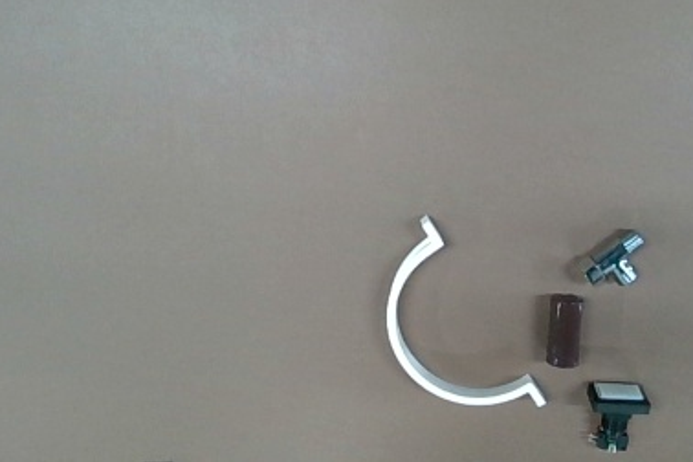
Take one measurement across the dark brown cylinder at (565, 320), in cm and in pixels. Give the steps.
Real size: about 6.6 cm
Edge pixels: (562, 367), (567, 294)
Size in pixels = sqrt((567 - 562)^2 + (367 - 294)^2) = 73 px
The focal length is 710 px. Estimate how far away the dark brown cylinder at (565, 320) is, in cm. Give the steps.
Distance = focal length * real size / size in pixels = 710 * 6.6 / 73 = 64.2 cm
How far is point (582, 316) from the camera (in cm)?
64.9
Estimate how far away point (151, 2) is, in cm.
60.5
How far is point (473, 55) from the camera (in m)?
0.61
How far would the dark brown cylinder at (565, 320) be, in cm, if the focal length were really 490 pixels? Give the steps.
Distance = focal length * real size / size in pixels = 490 * 6.6 / 73 = 44.3 cm
